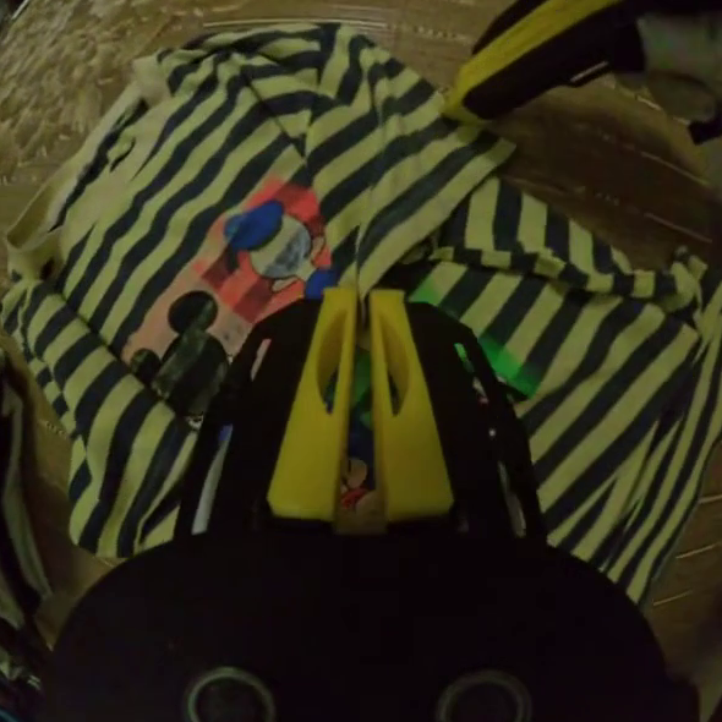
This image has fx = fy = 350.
Straight-line distance, the spot at (102, 80) to the yellow striped short sleeve at (178, 229)? In centimeters, please.
Answer:
~26.9 centimeters
I'd like the distance from the camera to the spot at (182, 201). In centimeters, please.
Answer:
~24.4 centimeters
How far from the spot at (182, 201) is the spot at (137, 356)? In centimeters, please.
Answer:
~13.2 centimeters
need distance the spot at (179, 39) to the spot at (268, 167)
In centimeters, please.
Answer:
~22.4 centimeters
Say the depth of the yellow striped short sleeve at (178, 229). In centimeters, please.
Answer:
~24.5 centimeters
Please give distance of the spot at (186, 156) from the spot at (267, 213). In centimeters, please.
Answer:
~10.4 centimeters
